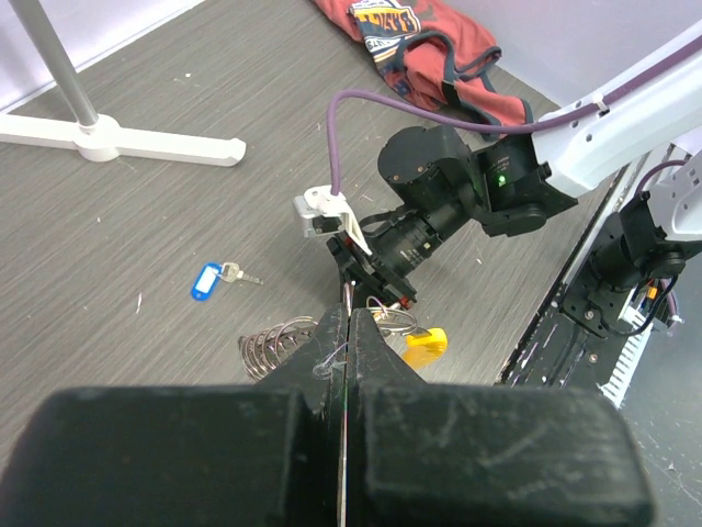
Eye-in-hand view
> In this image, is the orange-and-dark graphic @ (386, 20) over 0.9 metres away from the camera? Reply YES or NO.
NO
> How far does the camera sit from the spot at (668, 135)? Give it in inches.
about 12.3 inches
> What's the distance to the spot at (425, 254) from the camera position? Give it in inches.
about 16.7 inches
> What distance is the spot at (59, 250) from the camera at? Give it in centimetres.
about 49.2 centimetres
